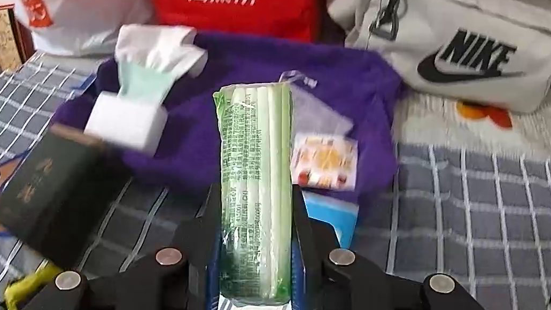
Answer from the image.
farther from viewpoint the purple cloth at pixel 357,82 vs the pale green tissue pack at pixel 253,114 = purple cloth
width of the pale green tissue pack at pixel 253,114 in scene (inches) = 0.8
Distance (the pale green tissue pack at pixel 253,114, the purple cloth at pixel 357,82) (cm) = 28.1
